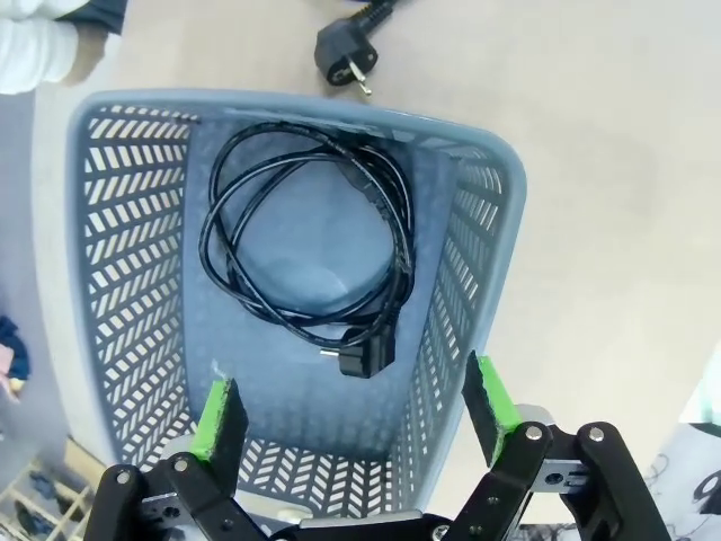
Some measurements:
Tell me which of the point at (x=441, y=254) and the point at (x=23, y=278) is more distant from the lens. Reply in plain English.
=> The point at (x=23, y=278).
What is the distance between the camera and the point at (x=274, y=37)? In inches, please. Reply in plain English.
=> 10.0 in or so.
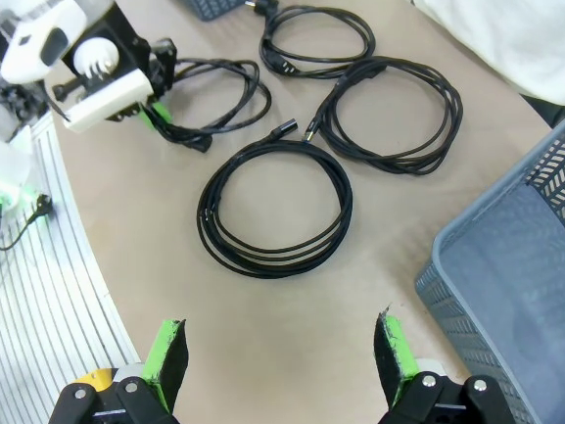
Tell me which of the point at (x=138, y=11) and the point at (x=309, y=125) is more distant from the lens. Reply in plain English.
=> The point at (x=138, y=11).
What is the distance between the camera and the point at (x=124, y=192)? In inches, please. Reply in plain English.
=> 17.3 in or so.
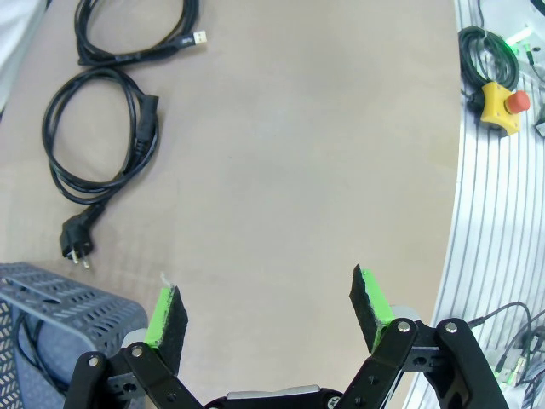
What is the distance between the camera and the point at (x=108, y=129)? In inches, please. Reply in plain English.
=> 11.8 in or so.
